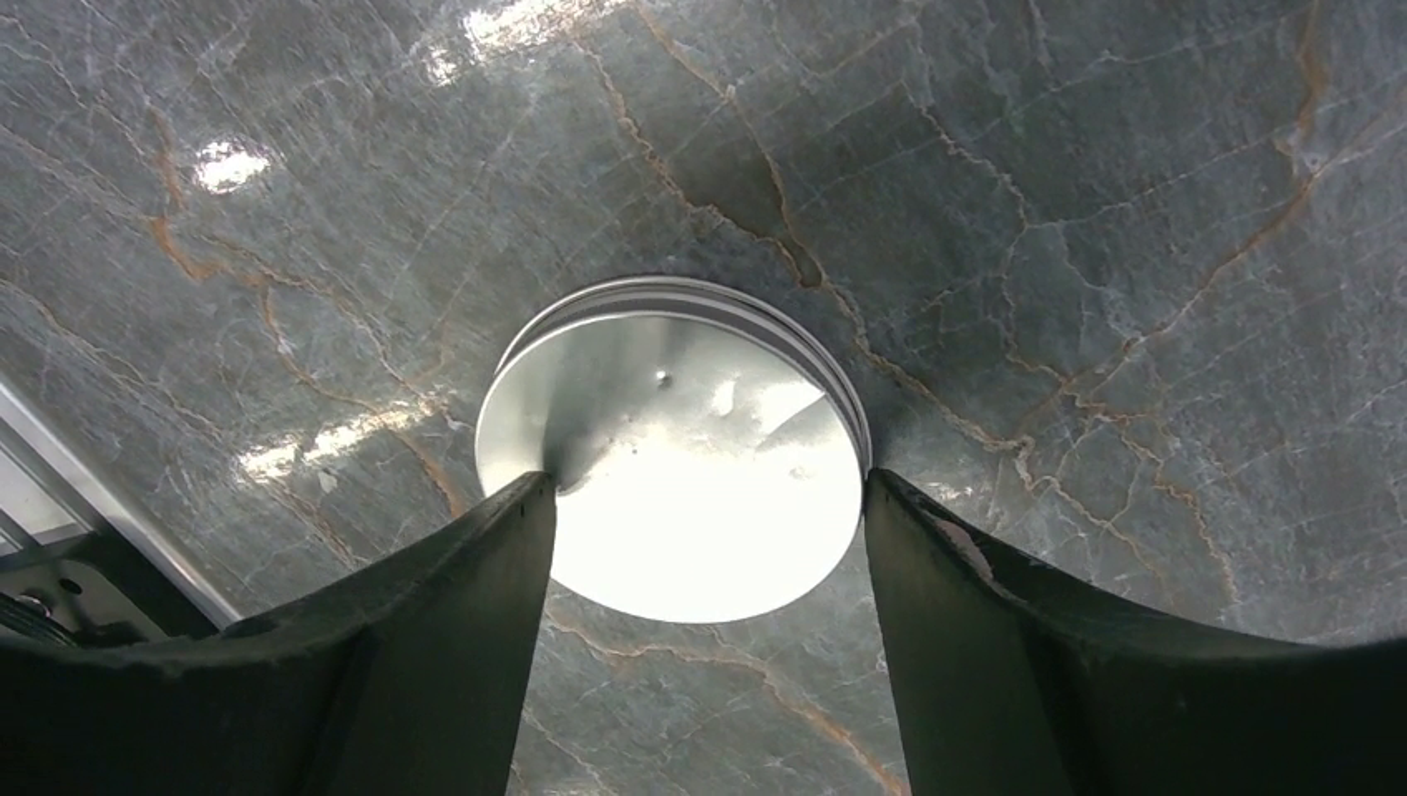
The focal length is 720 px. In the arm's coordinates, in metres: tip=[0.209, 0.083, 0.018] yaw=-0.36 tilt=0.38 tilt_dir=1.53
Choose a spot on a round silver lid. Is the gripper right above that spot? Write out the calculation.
Round silver lid: at (671, 397)
Where the gripper would land: (705, 489)
Offset right in the picture ≈ -0.006 m
Offset up in the picture ≈ 0.024 m
Picture right, in the arm's axes = (cos(yaw), sin(yaw)) = (cos(-0.36), sin(-0.36)) = (0.936, -0.352)
Picture up, in the arm's axes = (-sin(yaw), cos(yaw)) = (0.352, 0.936)
Move = offset right × picture right + offset up × picture up = -0.006 × (0.936, -0.352) + 0.024 × (0.352, 0.936) = (0.003, 0.025) m
Target = tip + move = (0.209, 0.083) + (0.003, 0.025) = (0.212, 0.108) m
Length of the move = √(0.003² + 0.025²) = 0.025 m
Lined up (within 0.02 m)? 0.025 ≥ 0.02, so no
